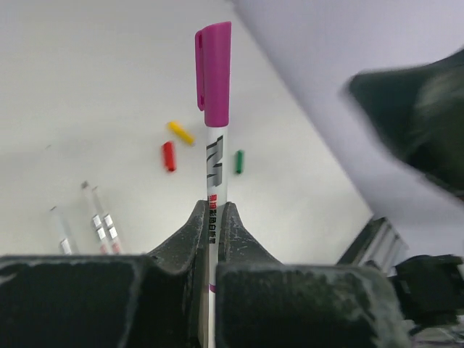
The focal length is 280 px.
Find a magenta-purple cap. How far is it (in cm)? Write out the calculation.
Pixel: (213, 38)
Edges: (213, 25), (213, 127)
Apparent span = 127 - 25 = 102 px
Actual span ~ 4.0 cm
Distance from the camera = focal length * actual span / apparent span = 280 * 4.0 / 102 = 11.0 cm
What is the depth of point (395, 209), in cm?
66.8
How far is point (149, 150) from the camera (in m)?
0.358
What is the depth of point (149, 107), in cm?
39.4
